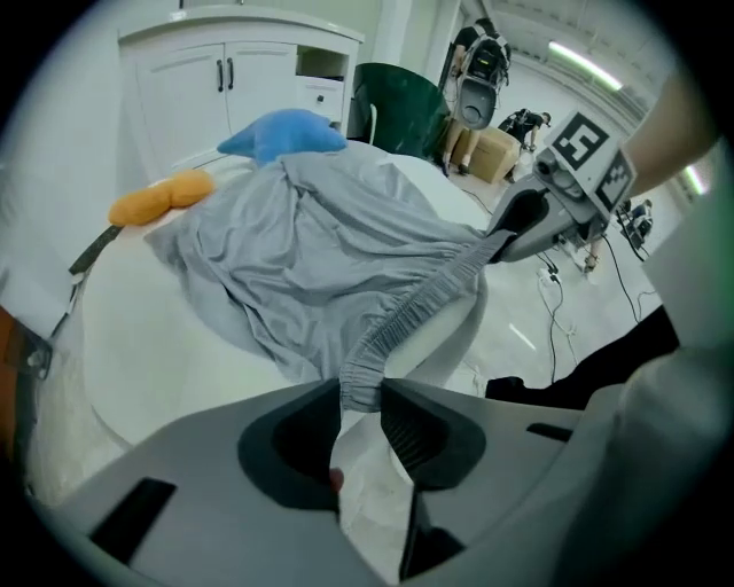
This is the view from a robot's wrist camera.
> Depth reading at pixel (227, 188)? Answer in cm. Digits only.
23.2
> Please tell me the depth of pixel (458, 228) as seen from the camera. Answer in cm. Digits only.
19.3
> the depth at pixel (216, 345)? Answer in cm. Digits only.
12.6
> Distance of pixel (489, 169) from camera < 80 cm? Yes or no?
no
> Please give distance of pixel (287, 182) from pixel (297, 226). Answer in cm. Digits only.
9.6
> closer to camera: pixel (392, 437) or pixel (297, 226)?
pixel (392, 437)
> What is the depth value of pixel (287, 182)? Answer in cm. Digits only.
22.4
